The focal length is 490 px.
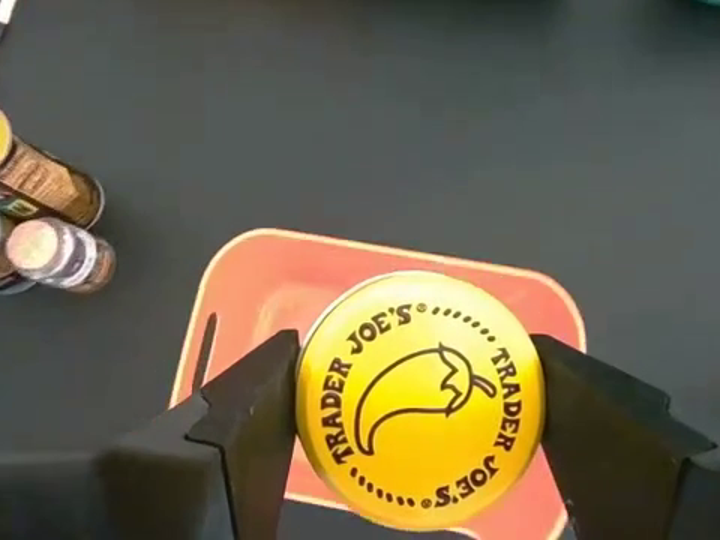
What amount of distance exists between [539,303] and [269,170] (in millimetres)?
213

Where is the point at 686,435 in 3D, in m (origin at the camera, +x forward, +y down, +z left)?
(0.062, 0.022, -0.043)

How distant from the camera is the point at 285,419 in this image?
0.09 m

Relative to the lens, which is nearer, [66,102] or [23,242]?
[23,242]

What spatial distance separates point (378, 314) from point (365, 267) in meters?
0.19

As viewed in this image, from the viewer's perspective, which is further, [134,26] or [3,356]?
[134,26]

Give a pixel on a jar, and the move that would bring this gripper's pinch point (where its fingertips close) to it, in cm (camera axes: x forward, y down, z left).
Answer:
(417, 393), offset (-1.9, 0.4, 0.3)

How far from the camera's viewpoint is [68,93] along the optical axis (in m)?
0.38

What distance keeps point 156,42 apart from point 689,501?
1.453ft

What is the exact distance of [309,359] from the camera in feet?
0.30

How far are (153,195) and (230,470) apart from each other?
1.117 feet

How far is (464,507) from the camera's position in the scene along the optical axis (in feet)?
0.29

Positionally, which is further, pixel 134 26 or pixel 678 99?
pixel 134 26

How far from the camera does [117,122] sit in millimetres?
377

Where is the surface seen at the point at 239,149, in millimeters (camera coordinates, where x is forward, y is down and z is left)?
(367, -91, 90)

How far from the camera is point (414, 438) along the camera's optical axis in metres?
0.09

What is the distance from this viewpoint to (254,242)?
0.878ft

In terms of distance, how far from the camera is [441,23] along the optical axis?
382 millimetres
